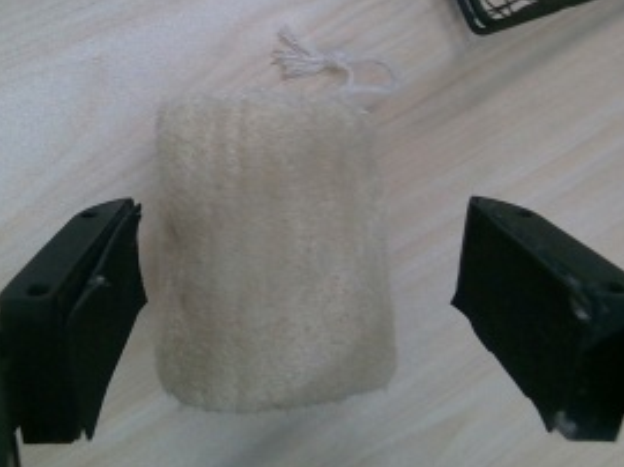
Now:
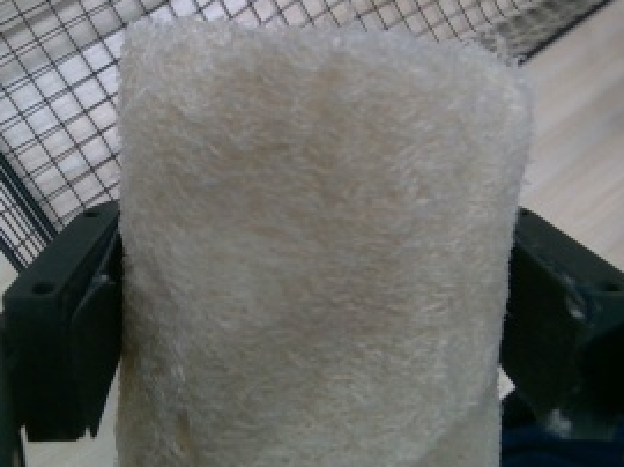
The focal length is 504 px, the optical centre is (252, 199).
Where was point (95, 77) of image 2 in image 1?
out of view
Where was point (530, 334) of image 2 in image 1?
on the gripper
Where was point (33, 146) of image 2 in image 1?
out of view
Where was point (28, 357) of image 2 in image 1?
on the gripper
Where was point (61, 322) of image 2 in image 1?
on the gripper
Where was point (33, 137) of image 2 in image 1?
out of view
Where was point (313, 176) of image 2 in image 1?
moved
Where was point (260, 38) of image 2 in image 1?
moved
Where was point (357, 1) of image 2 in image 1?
out of view
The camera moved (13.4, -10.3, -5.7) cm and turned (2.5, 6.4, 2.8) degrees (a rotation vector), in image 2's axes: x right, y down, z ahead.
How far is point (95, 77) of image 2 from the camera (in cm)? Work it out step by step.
Match in image 1: out of view, so can't triangulate
Depth by eye: about 24.3 cm
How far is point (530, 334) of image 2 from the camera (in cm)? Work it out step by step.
Match in image 1: it moves with the camera, so can't triangulate
Depth by eye: about 7.8 cm
